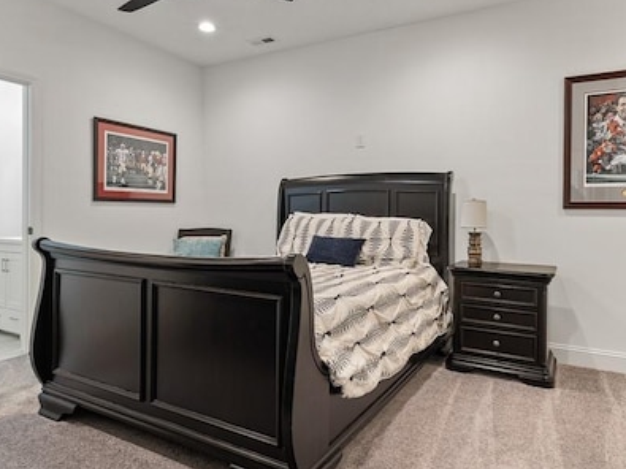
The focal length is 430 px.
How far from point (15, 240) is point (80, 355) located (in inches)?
87.4

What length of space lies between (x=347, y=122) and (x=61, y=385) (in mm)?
3080

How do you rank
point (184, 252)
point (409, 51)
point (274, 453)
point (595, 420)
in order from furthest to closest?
1. point (184, 252)
2. point (409, 51)
3. point (595, 420)
4. point (274, 453)

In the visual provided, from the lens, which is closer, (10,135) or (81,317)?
(81,317)

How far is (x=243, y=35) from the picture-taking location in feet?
13.7

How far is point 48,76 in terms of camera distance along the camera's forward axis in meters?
3.67

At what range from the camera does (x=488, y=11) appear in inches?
136

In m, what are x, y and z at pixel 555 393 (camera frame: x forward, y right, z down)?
(2.74, 1.55, 1.01)

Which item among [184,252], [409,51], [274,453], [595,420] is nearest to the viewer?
[274,453]

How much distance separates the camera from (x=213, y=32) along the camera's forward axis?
4.11 m

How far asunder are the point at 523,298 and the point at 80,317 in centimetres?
275

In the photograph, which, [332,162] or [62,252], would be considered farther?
[332,162]

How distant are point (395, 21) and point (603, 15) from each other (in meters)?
1.62

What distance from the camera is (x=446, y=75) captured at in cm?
366

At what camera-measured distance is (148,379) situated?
2.14 meters

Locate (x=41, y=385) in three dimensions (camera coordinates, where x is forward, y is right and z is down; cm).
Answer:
(284, -168, 93)

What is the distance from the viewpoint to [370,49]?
4026mm

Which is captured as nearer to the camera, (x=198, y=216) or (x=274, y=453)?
(x=274, y=453)

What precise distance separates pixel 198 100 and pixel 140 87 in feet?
2.63

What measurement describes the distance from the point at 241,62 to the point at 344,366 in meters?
3.96

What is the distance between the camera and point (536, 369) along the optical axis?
9.48 feet

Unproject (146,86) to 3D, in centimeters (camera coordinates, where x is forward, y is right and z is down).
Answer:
(445, -169, -153)

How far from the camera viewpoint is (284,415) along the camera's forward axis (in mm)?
1657
